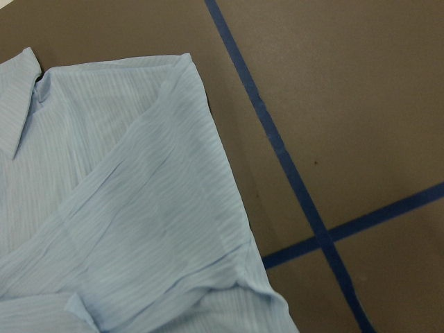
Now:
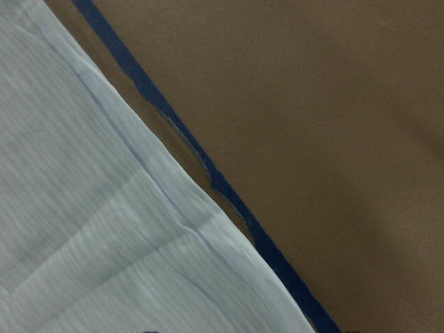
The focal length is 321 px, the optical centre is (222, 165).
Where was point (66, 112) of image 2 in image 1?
out of view
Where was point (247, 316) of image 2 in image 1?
out of view
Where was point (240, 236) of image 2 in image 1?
out of view
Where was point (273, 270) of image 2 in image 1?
out of view
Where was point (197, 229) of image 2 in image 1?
out of view
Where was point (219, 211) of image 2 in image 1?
out of view
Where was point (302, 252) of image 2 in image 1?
out of view
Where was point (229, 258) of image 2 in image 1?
out of view
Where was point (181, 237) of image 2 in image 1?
out of view
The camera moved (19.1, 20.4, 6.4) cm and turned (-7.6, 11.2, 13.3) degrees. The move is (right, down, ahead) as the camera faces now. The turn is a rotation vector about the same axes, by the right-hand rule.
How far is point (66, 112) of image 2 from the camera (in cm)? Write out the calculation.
Match in image 1: out of view, so can't triangulate
Depth by eye ≈ 18.7 cm
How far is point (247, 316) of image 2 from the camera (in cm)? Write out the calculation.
Match in image 1: out of view, so can't triangulate
Depth by eye ≈ 17.4 cm
